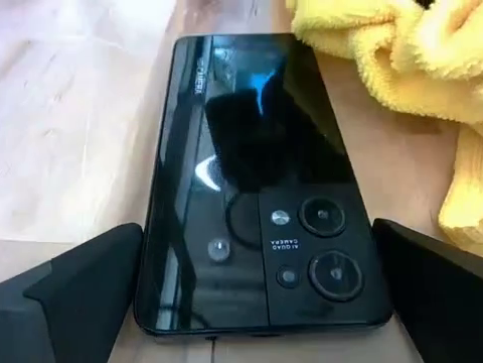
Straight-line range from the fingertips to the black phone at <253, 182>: 0.8 inches.
